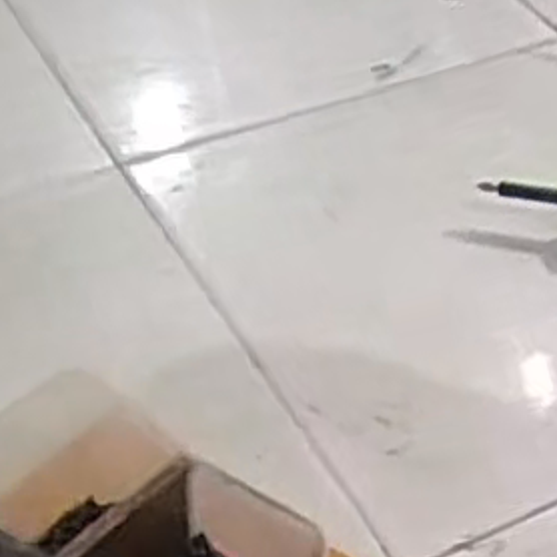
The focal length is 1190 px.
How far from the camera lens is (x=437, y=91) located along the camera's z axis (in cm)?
95.3

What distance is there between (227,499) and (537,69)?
1.792 feet

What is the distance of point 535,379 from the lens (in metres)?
0.695

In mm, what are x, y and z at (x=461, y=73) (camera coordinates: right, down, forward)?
(148, -166, 966)

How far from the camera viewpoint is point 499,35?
98.5 cm

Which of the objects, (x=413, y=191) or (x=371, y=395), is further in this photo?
(x=413, y=191)

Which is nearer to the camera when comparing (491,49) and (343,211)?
(343,211)

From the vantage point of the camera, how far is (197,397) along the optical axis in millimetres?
671

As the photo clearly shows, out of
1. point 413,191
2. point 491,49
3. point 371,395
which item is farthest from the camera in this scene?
point 491,49

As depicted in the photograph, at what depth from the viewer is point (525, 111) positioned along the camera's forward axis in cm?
92.3

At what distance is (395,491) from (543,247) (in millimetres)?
235

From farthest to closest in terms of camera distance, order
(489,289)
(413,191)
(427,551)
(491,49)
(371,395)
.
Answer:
(491,49), (413,191), (489,289), (371,395), (427,551)

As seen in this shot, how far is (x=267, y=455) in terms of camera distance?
652mm

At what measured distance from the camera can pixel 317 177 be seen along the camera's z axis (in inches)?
33.69

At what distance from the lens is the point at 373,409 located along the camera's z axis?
27.04 inches

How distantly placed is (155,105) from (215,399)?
351 mm

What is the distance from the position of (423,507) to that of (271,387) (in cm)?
11.9

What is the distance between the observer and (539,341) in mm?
720

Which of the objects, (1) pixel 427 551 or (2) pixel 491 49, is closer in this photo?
(1) pixel 427 551

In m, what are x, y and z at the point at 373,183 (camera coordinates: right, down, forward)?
(0.070, -0.069, 0.871)

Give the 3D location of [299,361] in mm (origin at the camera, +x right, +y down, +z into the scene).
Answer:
(13, 50, 715)

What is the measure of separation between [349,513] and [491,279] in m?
0.218

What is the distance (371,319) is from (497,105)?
277 millimetres
